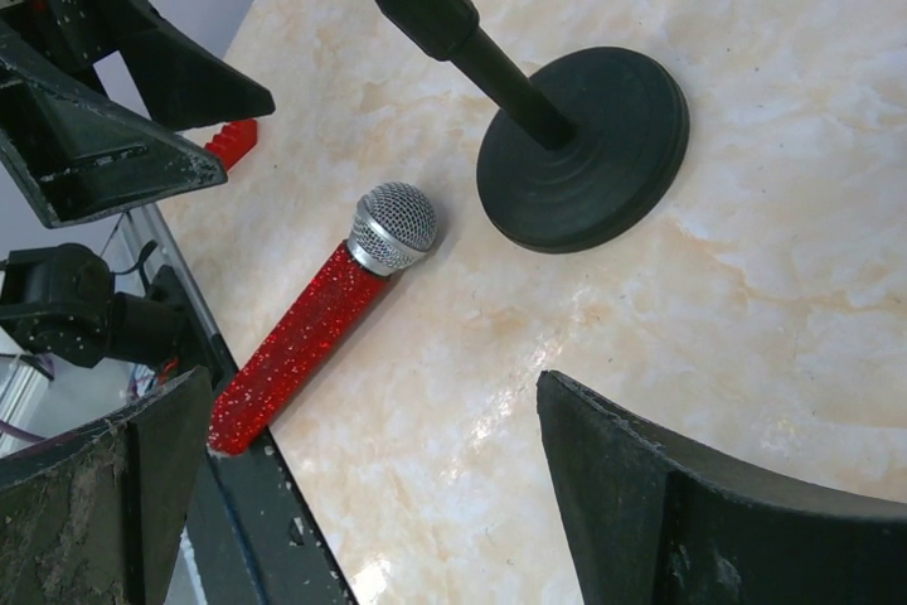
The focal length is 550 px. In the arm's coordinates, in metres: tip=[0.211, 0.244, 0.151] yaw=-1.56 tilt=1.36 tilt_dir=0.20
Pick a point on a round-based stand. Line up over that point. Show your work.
Round-based stand: pixel (563, 195)
Where the gripper would land: (585, 445)
Error right in the image ≈ 0.015 m (measured parallel to the ground, though from here the point appears left of the landing spot)
Error up in the image ≈ 0.116 m
Image right, in the arm's axes = (cos(yaw), sin(yaw)) = (cos(-1.56), sin(-1.56)) = (0.011, -1.000)
Image up, in the arm's axes = (-sin(yaw), cos(yaw)) = (1.000, 0.011)
Move = error right * image right + error up * image up = 0.015 * (0.011, -1.000) + 0.116 * (1.000, 0.011) = (0.116, -0.014) m
New position = tip + move = (0.211, 0.244) + (0.116, -0.014) = (0.327, 0.230) m
Length of the move = sqrt(0.116^2 + (-0.014)^2) = 0.117 m
Lined up before moving (within 0.02 m)? 0.117 >= 0.02, so no
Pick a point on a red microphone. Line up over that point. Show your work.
Red microphone: pixel (393, 230)
Where the gripper would land: (585, 445)
Error right in the image ≈ -0.075 m
Error up in the image ≈ 0.123 m
Image right, in the arm's axes = (cos(yaw), sin(yaw)) = (cos(-1.56), sin(-1.56)) = (0.011, -1.000)
Image up, in the arm's axes = (-sin(yaw), cos(yaw)) = (1.000, 0.011)
Move = error right * image right + error up * image up = -0.075 * (0.011, -1.000) + 0.123 * (1.000, 0.011) = (0.122, 0.076) m
New position = tip + move = (0.211, 0.244) + (0.122, 0.076) = (0.333, 0.320) m
Length of the move = sqrt(0.122^2 + 0.076^2) = 0.144 m
Lined up before moving (within 0.02 m)? 0.144 >= 0.02, so no
